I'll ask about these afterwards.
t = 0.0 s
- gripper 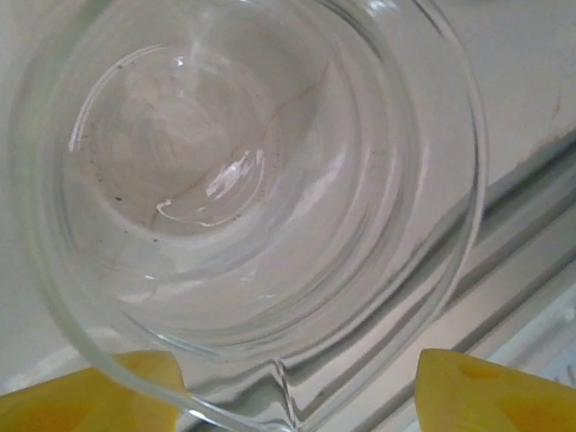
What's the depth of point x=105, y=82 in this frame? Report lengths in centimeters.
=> 14.5 cm
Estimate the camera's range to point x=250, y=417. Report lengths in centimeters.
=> 18.8 cm
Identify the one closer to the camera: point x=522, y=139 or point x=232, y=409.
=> point x=232, y=409
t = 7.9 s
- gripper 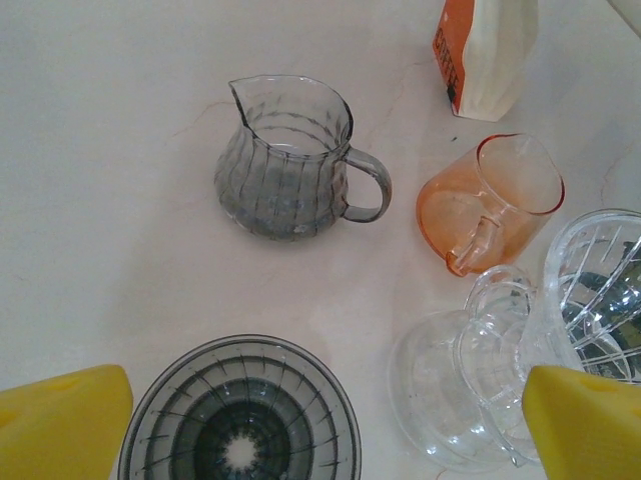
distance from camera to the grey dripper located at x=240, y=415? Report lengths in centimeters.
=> 23.2 cm
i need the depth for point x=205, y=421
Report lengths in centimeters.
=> 21.8 cm
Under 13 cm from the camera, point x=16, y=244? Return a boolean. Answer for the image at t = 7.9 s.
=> false
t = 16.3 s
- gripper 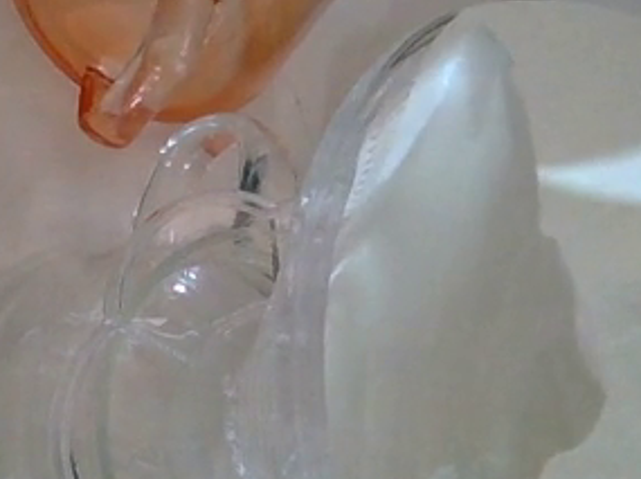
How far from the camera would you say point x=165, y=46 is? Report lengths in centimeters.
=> 20.9 cm
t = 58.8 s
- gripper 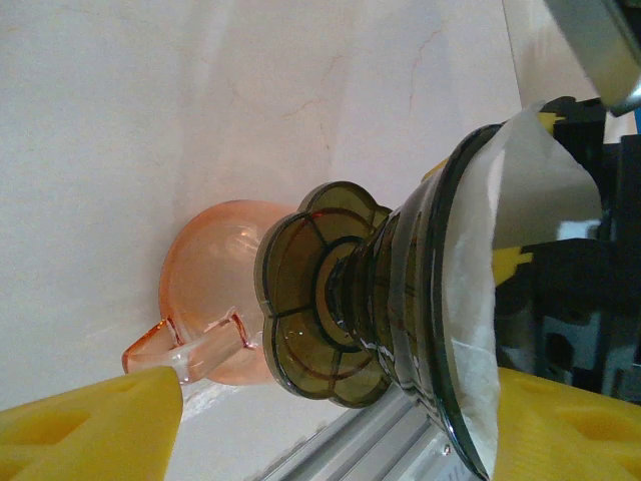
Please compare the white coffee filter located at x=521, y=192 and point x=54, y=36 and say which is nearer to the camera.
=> the white coffee filter located at x=521, y=192
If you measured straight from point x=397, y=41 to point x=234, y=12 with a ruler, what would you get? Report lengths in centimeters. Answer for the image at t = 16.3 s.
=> 14.6 cm
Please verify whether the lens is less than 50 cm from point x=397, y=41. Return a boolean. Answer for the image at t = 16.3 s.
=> true
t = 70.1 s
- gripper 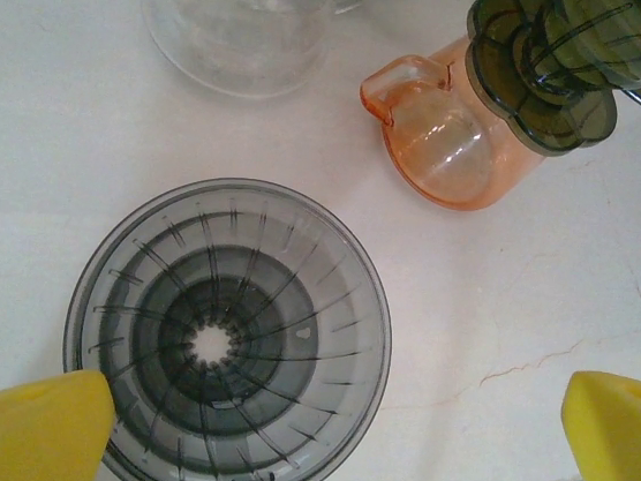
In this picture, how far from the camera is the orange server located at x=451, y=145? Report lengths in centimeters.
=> 26.0 cm
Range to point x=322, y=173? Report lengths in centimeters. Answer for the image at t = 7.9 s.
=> 27.0 cm
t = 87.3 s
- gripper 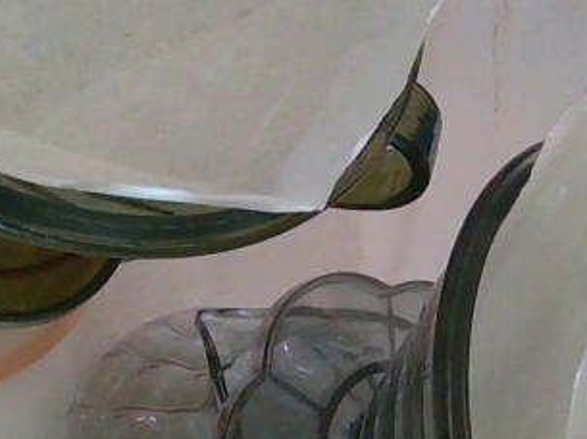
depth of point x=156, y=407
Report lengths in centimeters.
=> 20.0 cm
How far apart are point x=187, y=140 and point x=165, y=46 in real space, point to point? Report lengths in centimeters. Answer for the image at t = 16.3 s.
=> 7.5 cm
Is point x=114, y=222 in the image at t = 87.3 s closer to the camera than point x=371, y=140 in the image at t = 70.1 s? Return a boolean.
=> true
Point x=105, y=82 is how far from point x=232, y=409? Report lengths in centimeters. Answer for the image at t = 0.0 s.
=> 12.8 cm
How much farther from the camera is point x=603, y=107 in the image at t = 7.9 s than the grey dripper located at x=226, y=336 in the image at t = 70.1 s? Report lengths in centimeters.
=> 29.4 cm
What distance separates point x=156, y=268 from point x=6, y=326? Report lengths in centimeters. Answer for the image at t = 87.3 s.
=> 11.8 cm
